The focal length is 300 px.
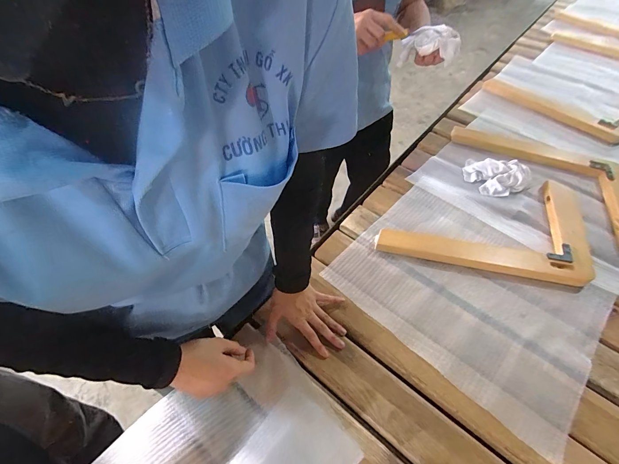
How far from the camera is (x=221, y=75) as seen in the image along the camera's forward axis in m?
0.19

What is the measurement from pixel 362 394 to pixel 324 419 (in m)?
0.10

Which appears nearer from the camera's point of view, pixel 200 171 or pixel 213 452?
pixel 200 171

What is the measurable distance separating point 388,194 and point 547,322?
0.45 m

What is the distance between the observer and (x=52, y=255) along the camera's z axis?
7.16 inches

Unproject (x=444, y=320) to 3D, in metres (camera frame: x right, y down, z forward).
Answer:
(0.273, 0.178, 0.612)

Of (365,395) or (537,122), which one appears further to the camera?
(537,122)

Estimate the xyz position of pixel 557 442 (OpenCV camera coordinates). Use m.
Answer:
(0.401, 0.339, 0.490)

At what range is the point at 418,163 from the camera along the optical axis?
0.93 metres

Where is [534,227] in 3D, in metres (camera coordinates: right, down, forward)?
(0.556, -0.010, 0.751)

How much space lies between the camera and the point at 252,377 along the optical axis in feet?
1.79

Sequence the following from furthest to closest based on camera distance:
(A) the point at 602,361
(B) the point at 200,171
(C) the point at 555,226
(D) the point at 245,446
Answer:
(C) the point at 555,226
(A) the point at 602,361
(D) the point at 245,446
(B) the point at 200,171

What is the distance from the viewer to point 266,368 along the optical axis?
560 mm

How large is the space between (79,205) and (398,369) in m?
0.56

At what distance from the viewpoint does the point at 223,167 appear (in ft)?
0.72

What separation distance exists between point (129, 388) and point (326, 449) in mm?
1106

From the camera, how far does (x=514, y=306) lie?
62.4cm

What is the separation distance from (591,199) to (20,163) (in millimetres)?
1114

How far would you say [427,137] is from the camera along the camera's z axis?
3.298 ft

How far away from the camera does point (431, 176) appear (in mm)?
885

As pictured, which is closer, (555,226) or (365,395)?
(365,395)

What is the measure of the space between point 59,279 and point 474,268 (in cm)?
70.8

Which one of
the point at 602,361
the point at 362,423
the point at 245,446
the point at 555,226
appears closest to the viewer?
the point at 245,446
